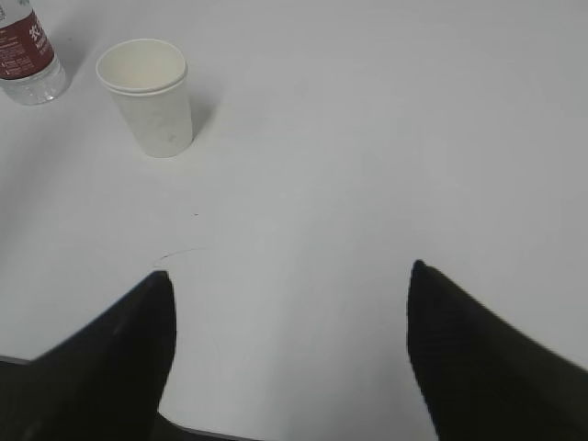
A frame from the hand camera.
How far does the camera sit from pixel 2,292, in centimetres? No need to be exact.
Approximately 35 cm

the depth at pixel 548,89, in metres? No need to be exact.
Approximately 0.51 m

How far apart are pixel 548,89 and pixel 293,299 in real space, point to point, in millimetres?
Approximately 383 mm

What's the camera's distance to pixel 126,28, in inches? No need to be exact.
Approximately 22 in

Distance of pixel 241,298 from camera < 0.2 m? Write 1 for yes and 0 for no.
0

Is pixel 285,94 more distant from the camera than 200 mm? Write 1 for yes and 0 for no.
1

